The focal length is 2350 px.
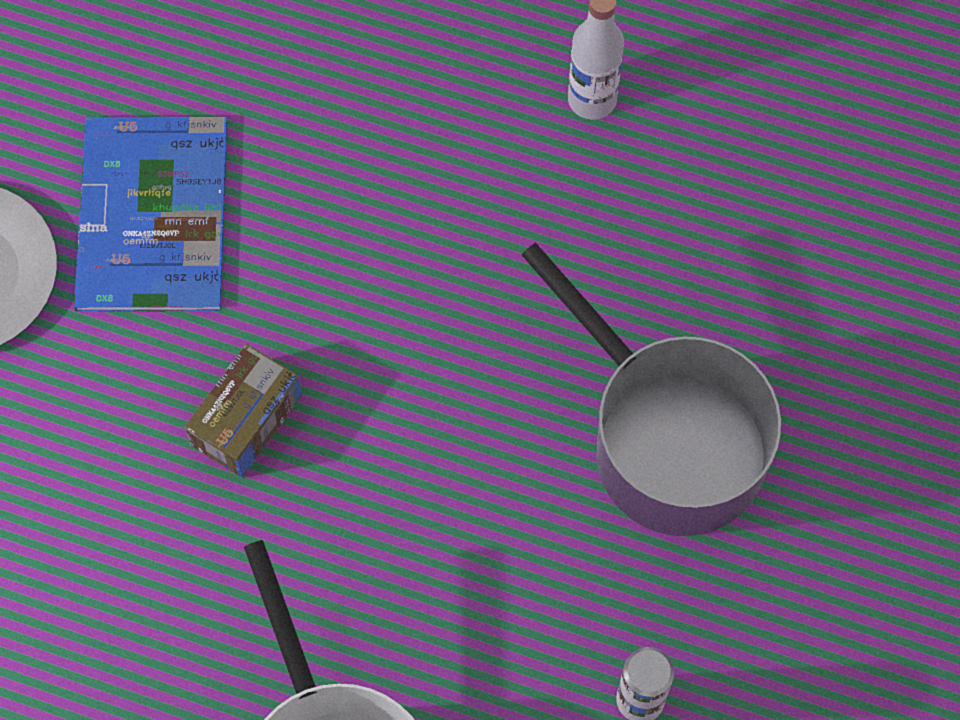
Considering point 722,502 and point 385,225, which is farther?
point 385,225

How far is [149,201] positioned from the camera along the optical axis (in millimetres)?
2790

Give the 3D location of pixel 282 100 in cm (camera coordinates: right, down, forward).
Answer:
(-24.0, -31.5, 285.5)

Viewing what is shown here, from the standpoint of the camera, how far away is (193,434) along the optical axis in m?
2.64

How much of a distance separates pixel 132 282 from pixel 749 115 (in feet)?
2.52

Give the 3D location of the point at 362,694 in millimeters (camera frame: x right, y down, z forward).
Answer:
(-125, 355, 2490)

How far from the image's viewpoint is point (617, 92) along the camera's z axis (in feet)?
9.28

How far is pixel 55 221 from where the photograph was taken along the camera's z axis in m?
2.79

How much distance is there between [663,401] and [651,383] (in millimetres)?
26

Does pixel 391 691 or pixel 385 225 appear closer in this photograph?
pixel 391 691

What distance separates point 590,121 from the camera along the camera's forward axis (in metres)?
2.85

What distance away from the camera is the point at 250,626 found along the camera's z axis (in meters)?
2.61

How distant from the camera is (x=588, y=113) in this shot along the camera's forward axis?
2.83 metres

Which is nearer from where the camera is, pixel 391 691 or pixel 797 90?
pixel 391 691

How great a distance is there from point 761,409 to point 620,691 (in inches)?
14.52

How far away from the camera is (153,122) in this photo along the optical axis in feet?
9.28

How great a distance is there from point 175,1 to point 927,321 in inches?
39.23
